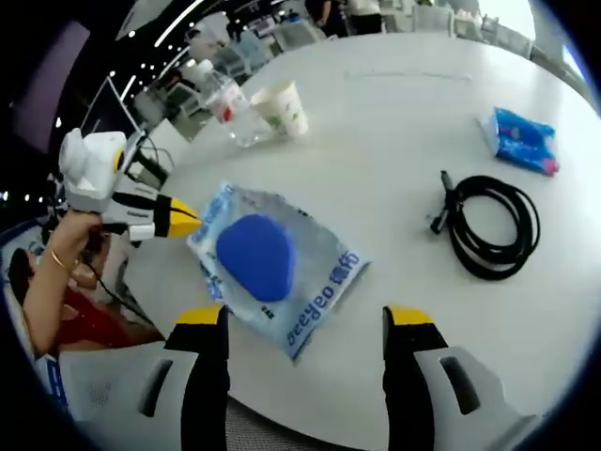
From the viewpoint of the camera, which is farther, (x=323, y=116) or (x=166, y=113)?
(x=166, y=113)

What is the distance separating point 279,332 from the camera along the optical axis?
14.6 cm

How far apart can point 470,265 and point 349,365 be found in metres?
0.123

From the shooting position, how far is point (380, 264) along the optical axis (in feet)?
0.502

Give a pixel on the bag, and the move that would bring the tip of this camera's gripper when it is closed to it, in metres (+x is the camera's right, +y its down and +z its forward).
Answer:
(319, 291), offset (0.001, -0.002, 0.019)

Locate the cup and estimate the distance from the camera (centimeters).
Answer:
(283,108), 23.4 centimeters

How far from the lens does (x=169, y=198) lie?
0.669 ft

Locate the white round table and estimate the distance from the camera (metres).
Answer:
(395,140), 0.209 metres

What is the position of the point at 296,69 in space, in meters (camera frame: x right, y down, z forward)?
(-0.026, -0.486, 0.498)

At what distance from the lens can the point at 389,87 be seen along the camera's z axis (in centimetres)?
27.2

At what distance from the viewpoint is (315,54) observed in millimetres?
544

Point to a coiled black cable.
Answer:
(493,225)

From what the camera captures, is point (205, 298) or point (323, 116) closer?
point (205, 298)

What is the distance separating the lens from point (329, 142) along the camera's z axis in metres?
0.249

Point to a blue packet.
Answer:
(521, 140)

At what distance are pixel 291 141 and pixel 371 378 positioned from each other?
30.2 centimetres

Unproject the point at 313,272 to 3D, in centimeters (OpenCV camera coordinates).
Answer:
(0.7, 4.1, 15.8)

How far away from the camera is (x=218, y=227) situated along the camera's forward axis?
23.1 cm

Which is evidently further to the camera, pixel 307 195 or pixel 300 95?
pixel 300 95

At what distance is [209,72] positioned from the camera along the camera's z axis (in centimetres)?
20.9

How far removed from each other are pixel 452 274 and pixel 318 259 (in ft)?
0.371

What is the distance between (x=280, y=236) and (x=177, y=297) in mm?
182
